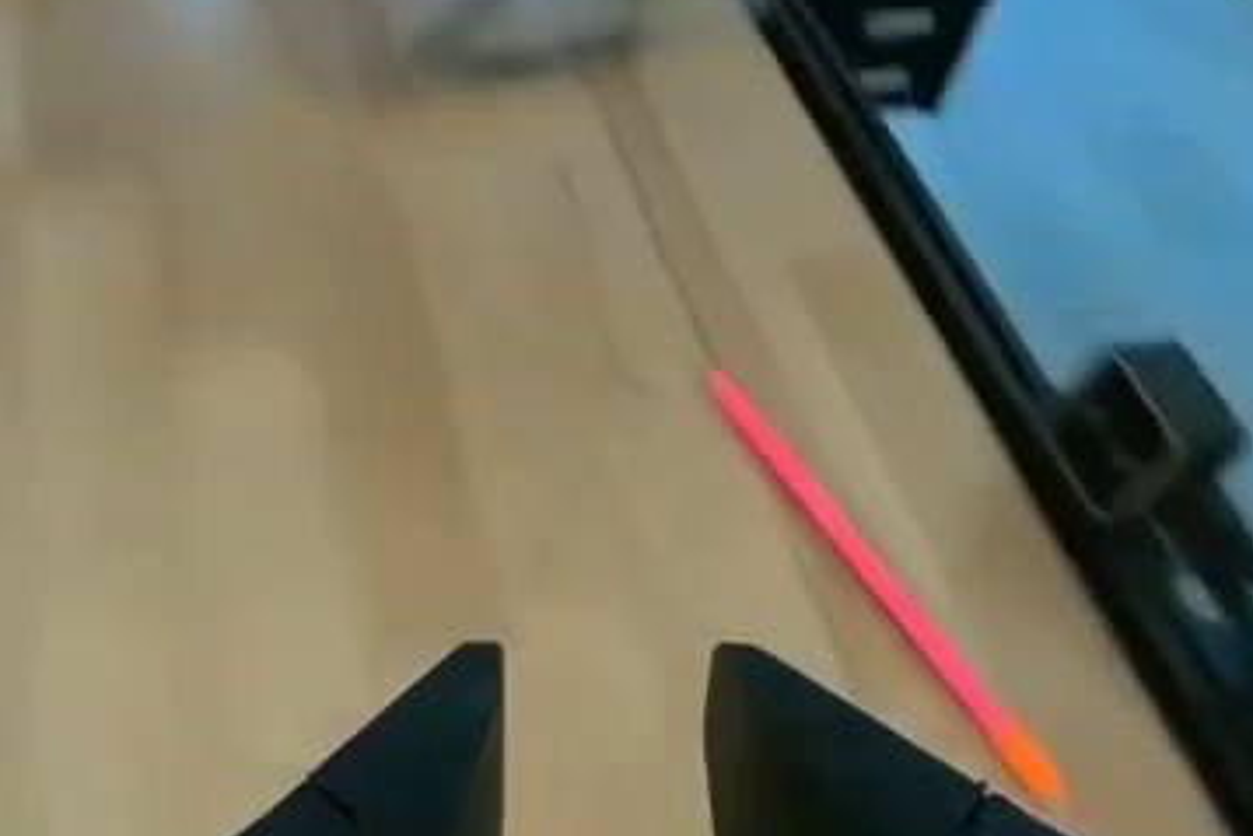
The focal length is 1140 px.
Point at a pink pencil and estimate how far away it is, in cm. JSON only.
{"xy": [1006, 736], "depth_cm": 33.9}
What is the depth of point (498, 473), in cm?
38.4
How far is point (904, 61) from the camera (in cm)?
74.4
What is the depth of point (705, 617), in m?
0.36
